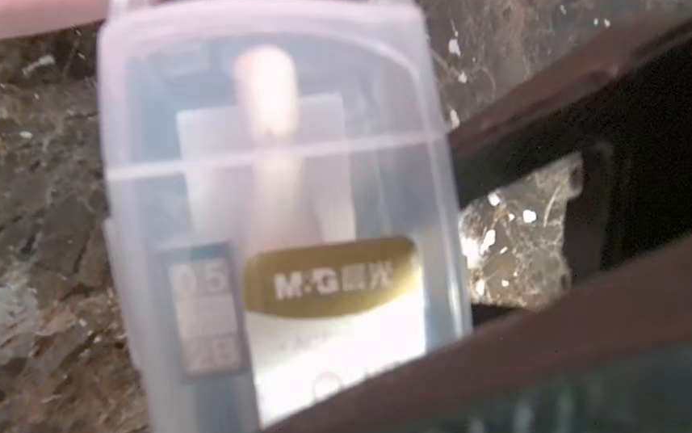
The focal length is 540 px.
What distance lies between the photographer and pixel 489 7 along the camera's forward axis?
0.727 ft

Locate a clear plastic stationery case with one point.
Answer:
(276, 293)

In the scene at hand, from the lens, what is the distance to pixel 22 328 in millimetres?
125

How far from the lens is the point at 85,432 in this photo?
5.00 inches

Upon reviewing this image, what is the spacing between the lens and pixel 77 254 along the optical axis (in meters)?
0.134

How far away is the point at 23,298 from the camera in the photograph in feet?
0.414

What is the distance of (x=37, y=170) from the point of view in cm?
13.3

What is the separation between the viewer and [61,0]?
0.121m
